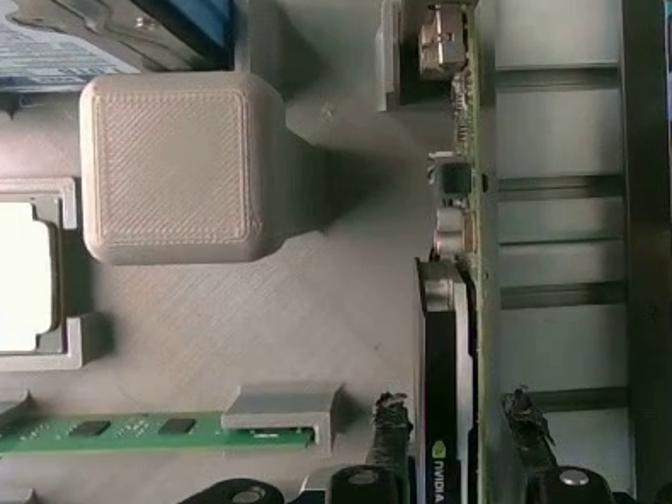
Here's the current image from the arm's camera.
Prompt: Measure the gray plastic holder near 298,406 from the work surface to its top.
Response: 2.5 centimeters

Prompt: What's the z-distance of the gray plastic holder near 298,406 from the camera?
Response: 22.5 centimeters

